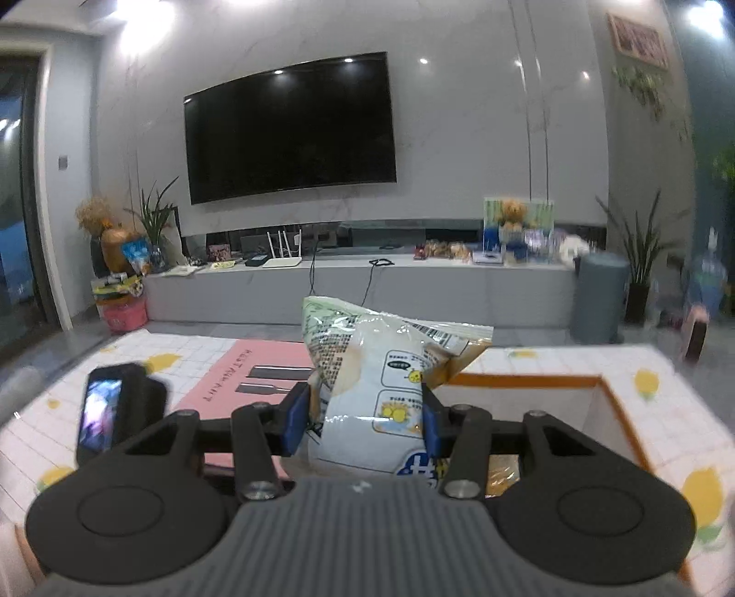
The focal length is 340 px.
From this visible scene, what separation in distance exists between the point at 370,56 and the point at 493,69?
2.003 feet

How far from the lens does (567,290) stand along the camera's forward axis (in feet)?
4.570

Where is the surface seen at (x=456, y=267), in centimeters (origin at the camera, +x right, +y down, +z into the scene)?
(41.0, -18.9, 147.2)

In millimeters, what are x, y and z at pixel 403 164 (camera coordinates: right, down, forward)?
(196, -713, 1581)

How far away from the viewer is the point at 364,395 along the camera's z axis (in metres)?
0.111

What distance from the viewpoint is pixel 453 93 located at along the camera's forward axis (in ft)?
4.595

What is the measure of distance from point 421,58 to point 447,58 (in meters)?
0.133

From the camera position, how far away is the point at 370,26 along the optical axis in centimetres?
131.9

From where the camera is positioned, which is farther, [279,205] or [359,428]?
[279,205]

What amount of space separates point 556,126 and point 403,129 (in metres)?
0.799

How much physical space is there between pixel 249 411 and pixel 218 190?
6.237ft

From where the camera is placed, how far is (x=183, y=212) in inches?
74.19

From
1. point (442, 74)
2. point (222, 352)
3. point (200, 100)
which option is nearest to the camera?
point (222, 352)

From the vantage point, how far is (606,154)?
4.394ft

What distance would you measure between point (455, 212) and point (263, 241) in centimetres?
103.9

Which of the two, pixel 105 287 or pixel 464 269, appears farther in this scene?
pixel 105 287

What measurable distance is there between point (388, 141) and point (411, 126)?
0.542 ft

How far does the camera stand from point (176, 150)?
1.725 meters

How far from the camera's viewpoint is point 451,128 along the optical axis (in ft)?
4.831

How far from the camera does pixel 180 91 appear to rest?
5.192ft

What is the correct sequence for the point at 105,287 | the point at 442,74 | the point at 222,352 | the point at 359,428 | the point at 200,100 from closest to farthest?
the point at 359,428
the point at 222,352
the point at 442,74
the point at 200,100
the point at 105,287

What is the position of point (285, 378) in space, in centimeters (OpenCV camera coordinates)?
(-12.0, 10.5, 51.5)

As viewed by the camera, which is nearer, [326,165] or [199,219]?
[326,165]
